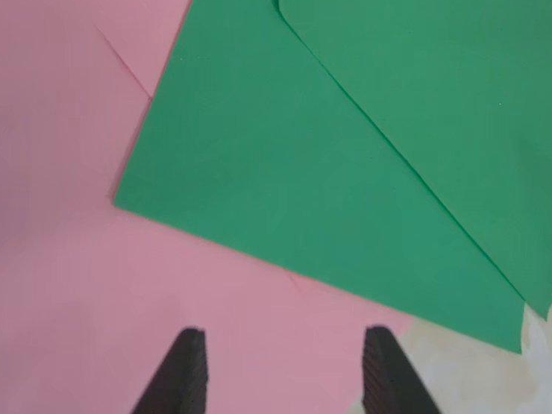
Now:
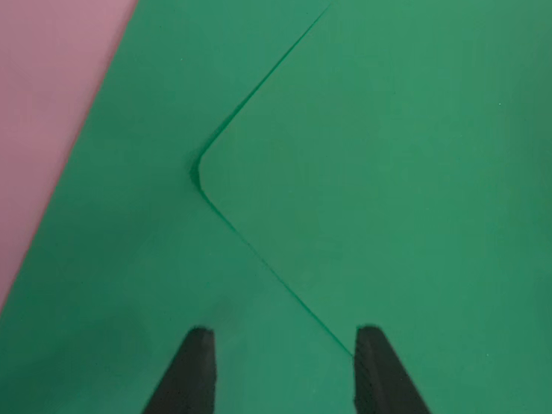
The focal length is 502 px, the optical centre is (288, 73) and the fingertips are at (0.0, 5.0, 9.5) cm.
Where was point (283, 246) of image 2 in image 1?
[333, 55]
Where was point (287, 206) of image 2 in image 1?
[335, 30]
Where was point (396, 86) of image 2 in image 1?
out of view
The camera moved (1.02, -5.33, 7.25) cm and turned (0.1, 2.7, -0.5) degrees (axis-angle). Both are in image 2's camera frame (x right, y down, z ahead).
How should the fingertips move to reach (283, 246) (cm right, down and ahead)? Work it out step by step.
In image 1: (333, 55)
Lens distortion: small
With the camera's turn undone = (333, 55) rotated by (-0.1, -2.7, 0.5) degrees = (309, 56)
Parallax in y = 56 − 246 = -190 px
Pixels from centre = 56 − 73 = -17 px
Depth = (focal length × move down − pixels from centre × move ahead) / parallax = (502 × (-5.33) − (-17) × 7.25) / (-190) = (-2675.66 − (-123.25)) / (-190) = -2552.41 / (-190) = 13.4 cm
Right of the camera ≈ -0.1 cm
Down from the camera ≈ 4.4 cm
From the fingertips = (right, down, depth) − fingertips = (-0.1, 4.4, 13.4) − (0.0, 5.0, 9.5) = (-0.1, -0.6, 3.9) cm
If I closed now, would that point be between the fingertips? no
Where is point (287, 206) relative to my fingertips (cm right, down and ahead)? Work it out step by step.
In image 1: (335, 30)
Lens distortion: small
With the camera's turn undone = (335, 30) rotated by (-0.1, -2.7, 0.5) degrees = (312, 31)
Parallax in y = 31 − 206 = -175 px
Pixels from centre = 31 − 73 = -42 px
Depth = (focal length × move down − pixels from centre × move ahead) / parallax = (502 × (-5.33) − (-42) × 7.25) / (-175) = (-2675.66 − (-304.5)) / (-175) = -2371.16 / (-175) = 13.5 cm
Right of the camera ≈ 0.0 cm
Down from the camera ≈ 3.4 cm
From the fingertips = (right, down, depth) − fingertips = (0.0, 3.4, 13.5) − (0.0, 5.0, 9.5) = (0.0, -1.6, 4.0) cm
If I closed now, would that point be between the fingertips? no
